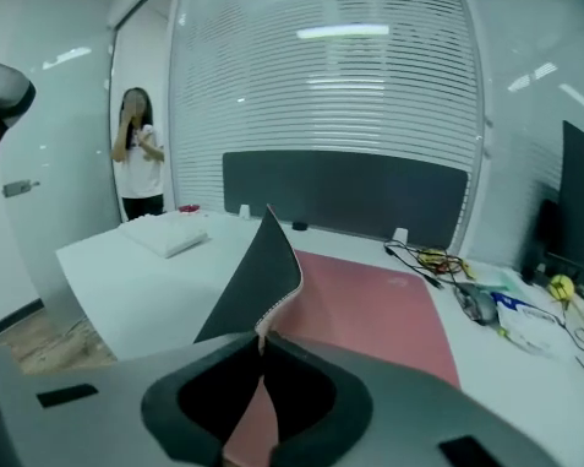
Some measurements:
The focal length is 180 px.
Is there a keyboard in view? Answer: No
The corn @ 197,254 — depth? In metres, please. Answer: I don't see any corn in this image.
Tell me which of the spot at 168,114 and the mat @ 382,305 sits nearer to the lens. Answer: The mat @ 382,305
